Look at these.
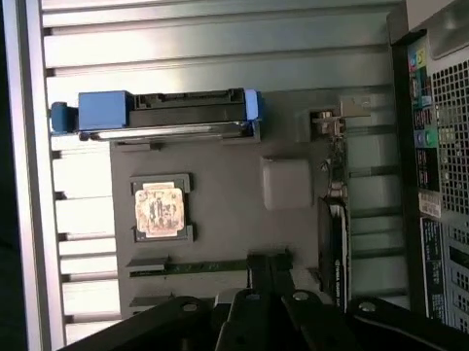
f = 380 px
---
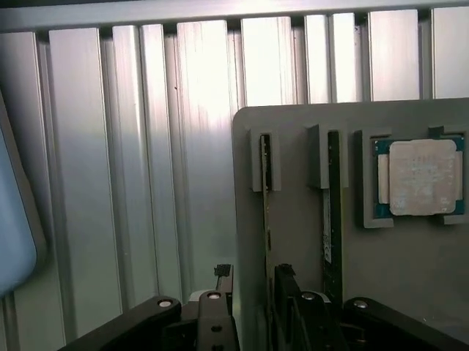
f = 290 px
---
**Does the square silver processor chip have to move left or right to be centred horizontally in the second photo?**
Left

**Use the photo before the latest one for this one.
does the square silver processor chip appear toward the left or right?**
Left

